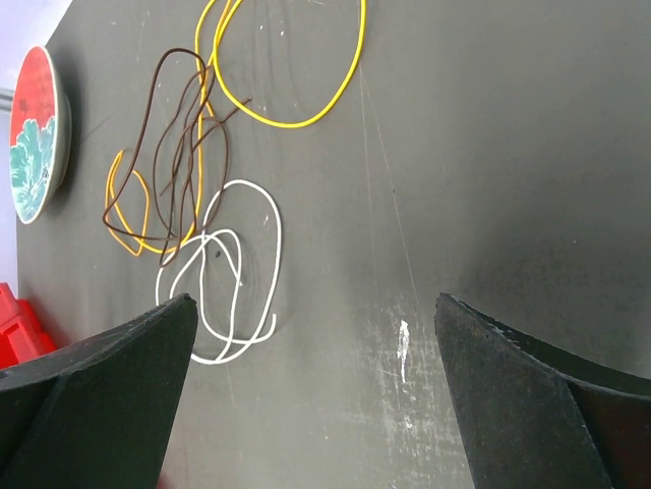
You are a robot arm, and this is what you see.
whats closer to the camera the point at (175, 53) or the white coil at (229, 270)
Tell me briefly.
=> The white coil at (229, 270) is closest.
how far away is the point at (175, 53) from the white coil at (229, 270)
Tell me briefly.
=> My estimate is 18.3 cm.
How much distance separates the camera from the point at (349, 28)? Tell me briefly.
=> Somewhere near 19.4 cm.
depth from camera for the point at (386, 31)
Tell me briefly.
=> About 17.9 cm.
Find the distance between the point at (186, 49) and the camera. Tell me briefly.
=> Roughly 29.7 cm from the viewpoint.
Estimate the camera's range to the point at (343, 155). Tell me briefly.
=> Estimated at 19.5 cm.
What's the z-distance of the point at (516, 448) from the camera? Tell me briefly.
=> Somewhere near 8.9 cm.
